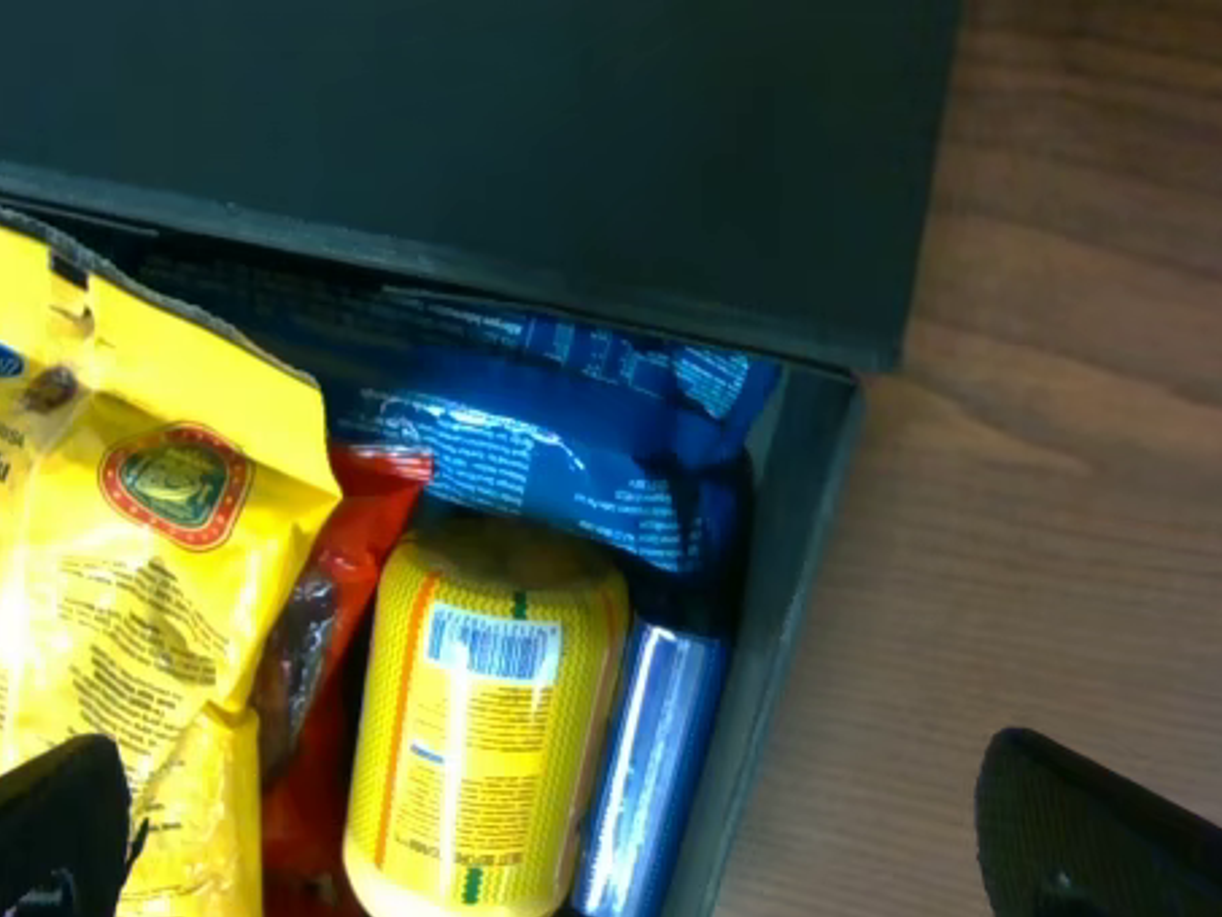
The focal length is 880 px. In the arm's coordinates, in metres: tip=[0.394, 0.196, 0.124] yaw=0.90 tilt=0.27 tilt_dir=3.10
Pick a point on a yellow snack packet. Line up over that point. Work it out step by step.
Yellow snack packet: at (125, 486)
Where the gripper would land: (614, 547)
Gap right in the picture ≈ -0.087 m
Gap up in the picture ≈ 0.019 m
Picture right, in the arm's axes = (cos(yaw), sin(yaw)) = (cos(0.90), sin(0.90)) = (0.622, 0.783)
Picture up, in the arm's axes = (-sin(yaw), cos(yaw)) = (-0.783, 0.622)
Move = gap right × picture right + gap up × picture up = -0.087 × (0.622, 0.783) + 0.019 × (-0.783, 0.622) = (-0.069, -0.056) m
Goal = tip + move = (0.394, 0.196) + (-0.069, -0.056) = (0.325, 0.140) m
Distance to move = √((-0.069)² + (-0.056)²) = 0.089 m
Lined up to begin with (within 0.02 m)? 0.089 ≥ 0.02, so no
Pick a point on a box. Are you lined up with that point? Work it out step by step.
Box: at (640, 163)
Where the gripper would land: (614, 547)
Gap right in the picture ≈ 0.006 m
Gap up in the picture ≈ 0.075 m
Picture right, in the arm's axes = (cos(yaw), sin(yaw)) = (cos(0.90), sin(0.90)) = (0.622, 0.783)
Picture up, in the arm's axes = (-sin(yaw), cos(yaw)) = (-0.783, 0.622)
Move = gap right × picture right + gap up × picture up = 0.006 × (0.622, 0.783) + 0.075 × (-0.783, 0.622) = (-0.055, 0.051) m
Goal = tip + move = (0.394, 0.196) + (-0.055, 0.051) = (0.339, 0.247) m
Distance to move = √((-0.055)² + 0.051²) = 0.075 m
Lined up (within 0.02 m)? 0.075 ≥ 0.02, so no
